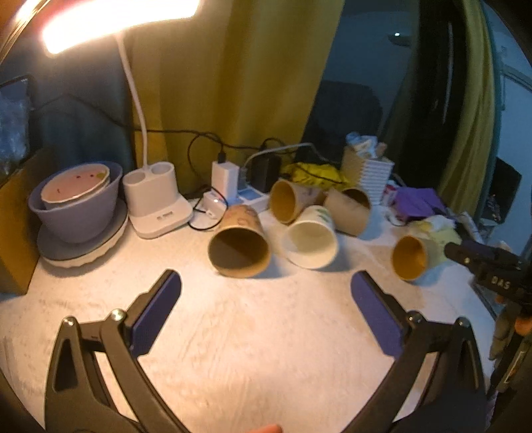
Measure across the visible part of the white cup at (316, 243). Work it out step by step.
Actual size ≈ 7.3 cm
Opposite edges: (294, 222), (334, 259)
Apparent size = √((334 − 294)² + (259 − 222)²) = 54 px
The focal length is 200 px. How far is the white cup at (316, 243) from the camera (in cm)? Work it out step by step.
Depth = focal length × actual size / apparent size = 200 × 7.3 / 54 = 27.0 cm
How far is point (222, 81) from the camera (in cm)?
24.3
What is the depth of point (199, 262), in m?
0.247
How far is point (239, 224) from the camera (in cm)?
21.0
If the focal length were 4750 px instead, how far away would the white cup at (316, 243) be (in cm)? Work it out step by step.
Depth = focal length × actual size / apparent size = 4750 × 7.3 / 54 = 642.1 cm
